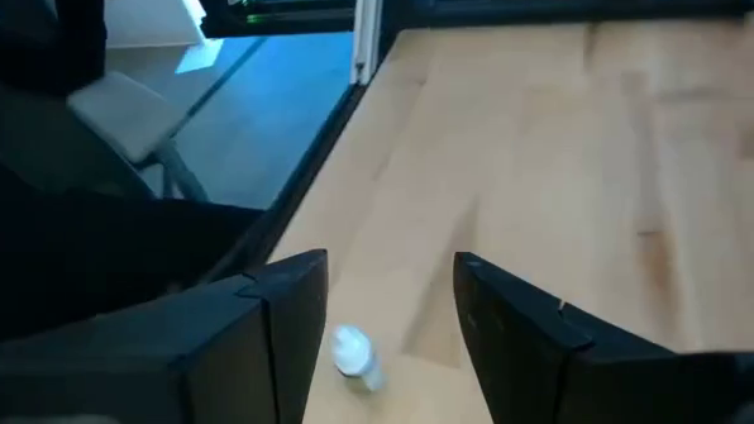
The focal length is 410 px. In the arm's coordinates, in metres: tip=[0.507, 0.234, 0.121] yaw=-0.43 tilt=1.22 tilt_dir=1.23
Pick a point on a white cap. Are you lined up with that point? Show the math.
White cap: pixel (353, 352)
Going straight down, the gripper lands at: (439, 422)
Error right in the picture ≈ -0.030 m
Error up in the picture ≈ 0.017 m
Picture right, in the arm's axes = (cos(yaw), sin(yaw)) = (cos(-0.43), sin(-0.43)) = (0.909, -0.417)
Picture up, in the arm's axes = (-sin(yaw), cos(yaw)) = (0.417, 0.909)
Move = error right × picture right + error up × picture up = -0.030 × (0.909, -0.417) + 0.017 × (0.417, 0.909) = (-0.020, 0.028) m
Goal = tip + move = (0.507, 0.234) + (-0.020, 0.028) = (0.487, 0.262) m
Distance to move = √((-0.020)² + 0.028²) = 0.034 m
Lined up (within 0.02 m)? 0.034 ≥ 0.02, so no
